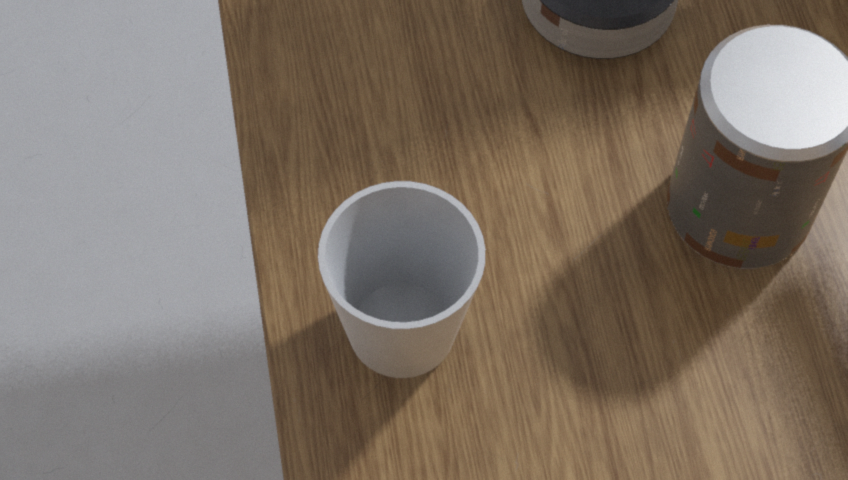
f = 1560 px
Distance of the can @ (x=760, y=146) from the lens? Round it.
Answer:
0.69 meters
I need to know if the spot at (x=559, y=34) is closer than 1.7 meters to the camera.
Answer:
yes
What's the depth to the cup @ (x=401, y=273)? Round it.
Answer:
0.76 meters
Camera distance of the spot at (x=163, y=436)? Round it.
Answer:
1.47 meters
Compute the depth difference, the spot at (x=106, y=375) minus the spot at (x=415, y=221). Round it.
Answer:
0.77 meters
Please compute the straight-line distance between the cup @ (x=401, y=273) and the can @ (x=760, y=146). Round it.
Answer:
0.19 meters
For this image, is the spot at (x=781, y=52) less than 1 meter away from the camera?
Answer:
yes
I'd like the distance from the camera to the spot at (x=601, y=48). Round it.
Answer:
0.83 meters
